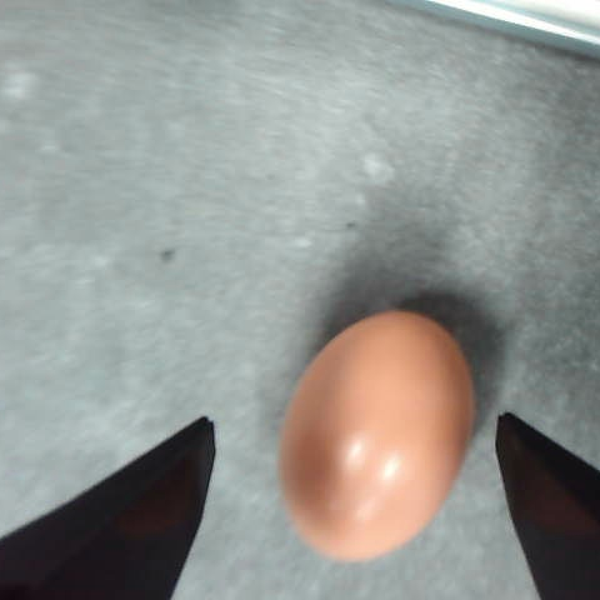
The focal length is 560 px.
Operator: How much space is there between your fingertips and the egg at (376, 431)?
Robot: 0.005 m.
